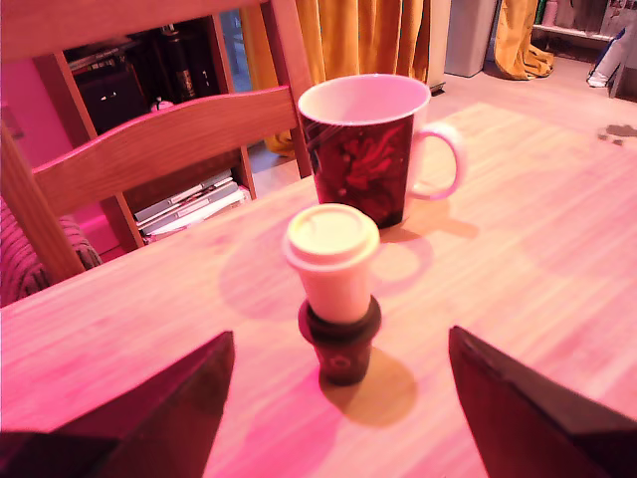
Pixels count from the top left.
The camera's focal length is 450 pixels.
- need width of the coffee cup
Tell me briefly.
- 3.5 in, roughly.
- between the dark brown capsule at (339, 344) and the bench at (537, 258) which is further from camera
Tell me briefly.
- The bench.
- Estimate the distance from the camera to the cream-white capsule at (332, 260). Tell me briefly.
- 6.2 in.
- Let me know the depth of the coffee cup. Answer in a sentence.
- The depth is 10.2 in.
